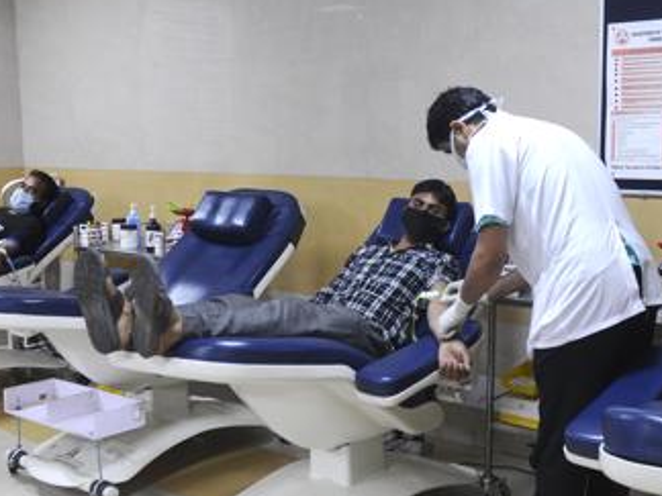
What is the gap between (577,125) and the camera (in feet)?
10.6

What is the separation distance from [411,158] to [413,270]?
32.0 inches

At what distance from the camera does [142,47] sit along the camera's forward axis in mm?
4758

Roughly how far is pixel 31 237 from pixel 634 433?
3342 millimetres

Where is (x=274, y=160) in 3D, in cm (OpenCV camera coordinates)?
(-24, -38, 422)

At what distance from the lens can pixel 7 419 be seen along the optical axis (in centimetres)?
414

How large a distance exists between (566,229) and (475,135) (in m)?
0.32

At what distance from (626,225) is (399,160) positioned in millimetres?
1471

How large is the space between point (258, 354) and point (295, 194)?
1765mm

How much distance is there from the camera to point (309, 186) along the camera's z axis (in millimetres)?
4087

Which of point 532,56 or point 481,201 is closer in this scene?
point 481,201

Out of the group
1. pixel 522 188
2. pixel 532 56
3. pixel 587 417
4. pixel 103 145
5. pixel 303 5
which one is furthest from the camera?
pixel 103 145

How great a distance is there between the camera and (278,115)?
13.7ft

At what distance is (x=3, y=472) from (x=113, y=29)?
93.2 inches

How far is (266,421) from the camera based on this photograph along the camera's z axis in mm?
2744

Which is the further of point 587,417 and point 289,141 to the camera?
point 289,141

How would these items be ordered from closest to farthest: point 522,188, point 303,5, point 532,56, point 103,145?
point 522,188, point 532,56, point 303,5, point 103,145

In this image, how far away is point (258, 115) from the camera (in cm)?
427

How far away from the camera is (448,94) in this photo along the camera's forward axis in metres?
2.42

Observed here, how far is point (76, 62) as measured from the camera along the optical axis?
514 centimetres

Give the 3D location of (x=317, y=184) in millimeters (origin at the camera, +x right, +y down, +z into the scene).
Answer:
(-55, -266, 4058)

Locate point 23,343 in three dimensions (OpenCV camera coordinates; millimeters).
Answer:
(-1521, 477, 4823)

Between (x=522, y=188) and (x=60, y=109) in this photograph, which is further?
(x=60, y=109)
